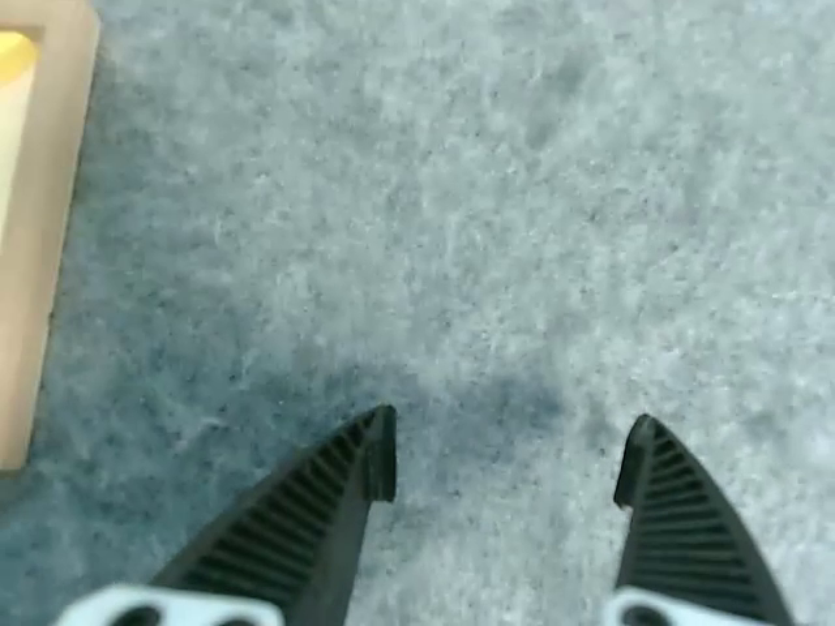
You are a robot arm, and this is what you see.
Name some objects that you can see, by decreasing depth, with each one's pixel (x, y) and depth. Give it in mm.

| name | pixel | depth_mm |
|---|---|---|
| yellow object | [17, 52] | 154 |
| wooden tray | [43, 108] | 150 |

